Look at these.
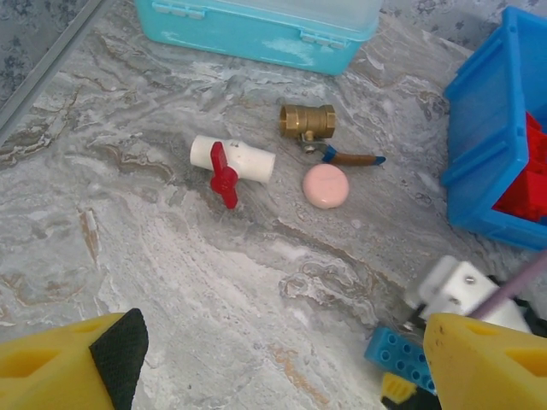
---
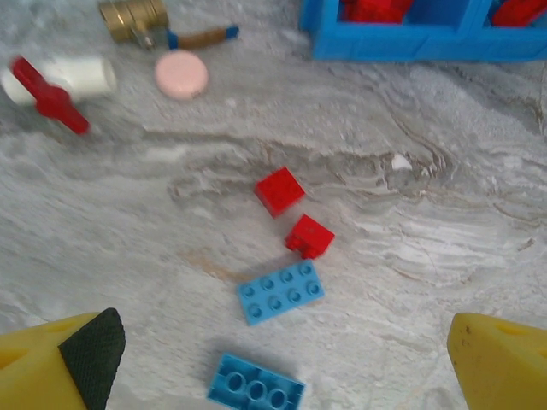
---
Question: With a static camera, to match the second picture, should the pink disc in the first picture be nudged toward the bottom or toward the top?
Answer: Toward the top.

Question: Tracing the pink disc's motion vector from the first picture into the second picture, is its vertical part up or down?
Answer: Up.

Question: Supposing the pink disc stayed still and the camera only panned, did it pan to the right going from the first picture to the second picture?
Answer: Yes.

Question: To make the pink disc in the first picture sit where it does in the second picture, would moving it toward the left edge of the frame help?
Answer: Yes.

